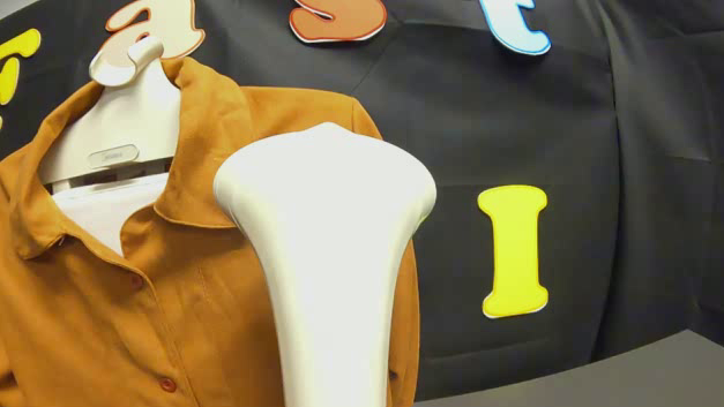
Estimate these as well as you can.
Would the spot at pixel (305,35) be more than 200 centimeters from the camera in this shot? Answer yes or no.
no
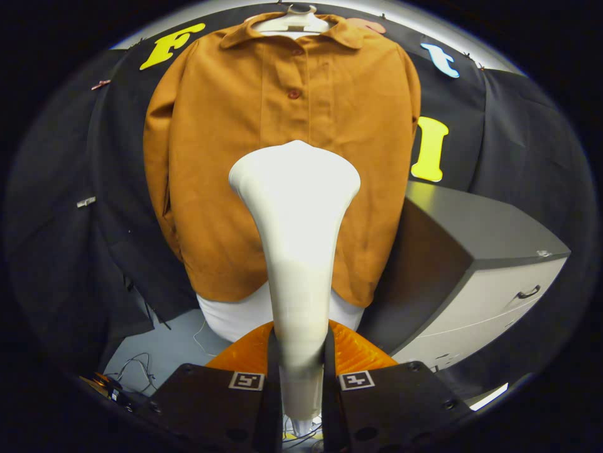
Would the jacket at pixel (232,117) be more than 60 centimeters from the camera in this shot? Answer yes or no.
no
